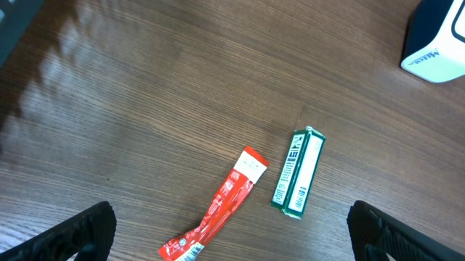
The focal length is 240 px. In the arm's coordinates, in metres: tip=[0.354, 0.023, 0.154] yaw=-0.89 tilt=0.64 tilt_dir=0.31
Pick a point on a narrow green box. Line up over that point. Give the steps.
Narrow green box: at (302, 159)
Going straight down, the gripper lands at: (191, 182)
Error right in the image ≈ 0.117 m
Error up in the image ≈ 0.026 m
Image right, in the arm's axes = (cos(yaw), sin(yaw)) = (cos(-0.89), sin(-0.89)) = (0.629, -0.777)
Image up, in the arm's axes = (-sin(yaw), cos(yaw)) = (0.777, 0.629)
Move = error right * image right + error up * image up = 0.117 * (0.629, -0.777) + 0.026 * (0.777, 0.629) = (0.094, -0.075) m
Goal = tip + move = (0.354, 0.023) + (0.094, -0.075) = (0.448, -0.052) m
Distance to move = sqrt(0.094^2 + (-0.075)^2) = 0.120 m
Lined up before moving (within 0.02 m)? 0.120 >= 0.02, so no
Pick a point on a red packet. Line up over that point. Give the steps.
Red packet: at (182, 249)
Going straight down, the gripper lands at: (191, 182)
Error right in the image ≈ -0.009 m
Error up in the image ≈ -0.067 m
Image right, in the arm's axes = (cos(yaw), sin(yaw)) = (cos(-0.89), sin(-0.89)) = (0.629, -0.777)
Image up, in the arm's axes = (-sin(yaw), cos(yaw)) = (0.777, 0.629)
Move = error right * image right + error up * image up = -0.009 * (0.629, -0.777) + (-0.067) * (0.777, 0.629) = (-0.058, -0.035) m
Goal = tip + move = (0.354, 0.023) + (-0.058, -0.035) = (0.296, -0.012) m
Distance to move = sqrt((-0.058)^2 + (-0.035)^2) = 0.068 m
Lined up before moving (within 0.02 m)? 0.068 >= 0.02, so no
